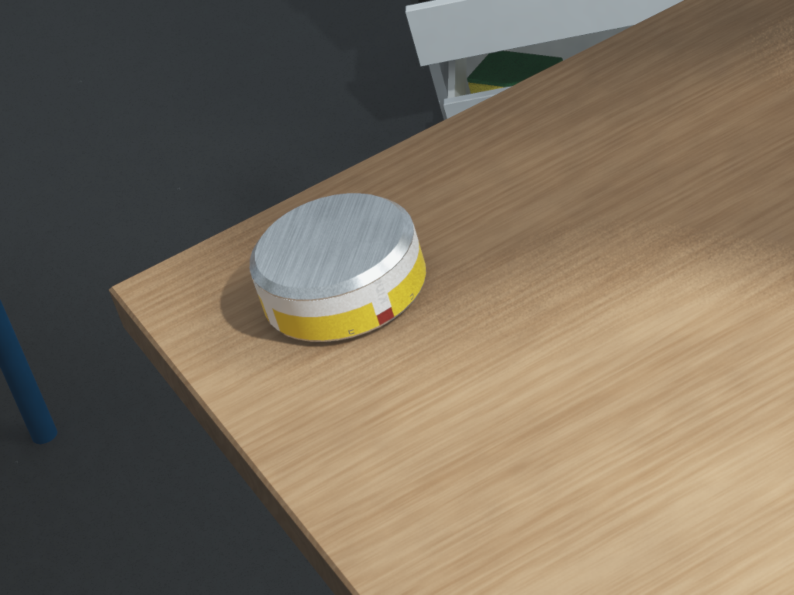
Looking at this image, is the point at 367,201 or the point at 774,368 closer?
the point at 774,368

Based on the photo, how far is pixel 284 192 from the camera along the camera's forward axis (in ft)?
9.260

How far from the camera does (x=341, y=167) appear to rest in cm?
283.5

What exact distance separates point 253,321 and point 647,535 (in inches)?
10.95

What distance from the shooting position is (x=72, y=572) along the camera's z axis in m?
2.378

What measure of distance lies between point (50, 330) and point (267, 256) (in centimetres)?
154.7

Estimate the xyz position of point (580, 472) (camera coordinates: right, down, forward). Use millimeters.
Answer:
(82, 78, 1074)

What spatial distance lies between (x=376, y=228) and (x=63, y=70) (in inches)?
80.55

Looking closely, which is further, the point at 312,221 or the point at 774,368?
the point at 312,221

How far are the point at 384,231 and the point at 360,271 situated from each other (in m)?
0.032

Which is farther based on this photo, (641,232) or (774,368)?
(641,232)

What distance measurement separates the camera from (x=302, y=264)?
119.2 cm

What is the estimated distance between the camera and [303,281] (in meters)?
1.180

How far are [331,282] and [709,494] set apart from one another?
0.231 metres

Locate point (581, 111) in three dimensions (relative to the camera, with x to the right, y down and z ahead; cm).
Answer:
(10.0, -10.0, 130.3)

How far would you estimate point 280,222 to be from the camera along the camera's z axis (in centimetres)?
122.5

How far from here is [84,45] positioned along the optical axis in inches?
126.86

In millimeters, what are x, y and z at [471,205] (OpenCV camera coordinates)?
(39, -48, 1258)

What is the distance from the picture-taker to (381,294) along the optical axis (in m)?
1.180

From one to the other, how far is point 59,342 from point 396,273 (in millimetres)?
1560

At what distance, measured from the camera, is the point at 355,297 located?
117.4cm
